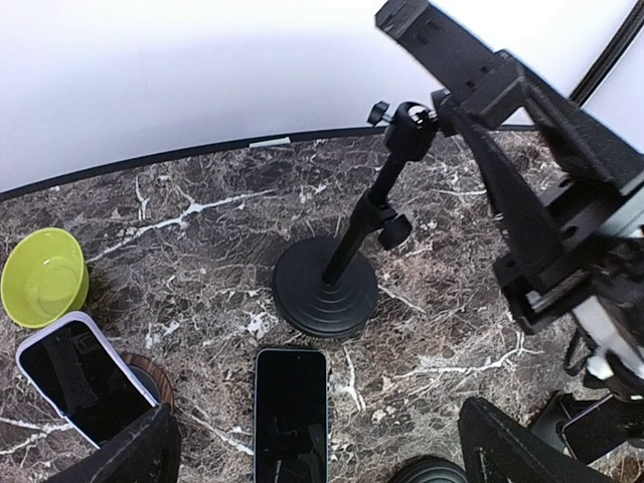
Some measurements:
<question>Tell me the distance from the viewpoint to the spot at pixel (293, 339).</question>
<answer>Around 35.0 cm.</answer>
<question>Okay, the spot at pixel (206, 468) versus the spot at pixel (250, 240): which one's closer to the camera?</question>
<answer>The spot at pixel (206, 468).</answer>
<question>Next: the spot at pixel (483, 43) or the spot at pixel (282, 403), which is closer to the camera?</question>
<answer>The spot at pixel (483, 43).</answer>
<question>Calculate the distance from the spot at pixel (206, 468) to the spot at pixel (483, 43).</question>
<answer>Around 38.1 cm.</answer>
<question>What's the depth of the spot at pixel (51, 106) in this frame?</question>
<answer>Around 31.6 cm.</answer>
